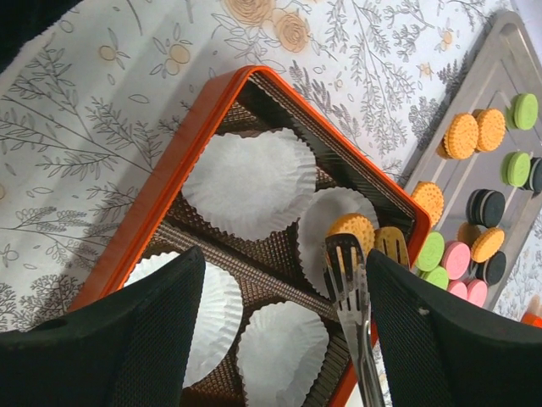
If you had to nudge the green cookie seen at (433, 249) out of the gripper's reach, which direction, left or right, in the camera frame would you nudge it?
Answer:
right
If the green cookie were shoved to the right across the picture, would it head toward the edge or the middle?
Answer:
the edge
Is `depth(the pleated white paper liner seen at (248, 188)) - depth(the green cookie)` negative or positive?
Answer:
negative
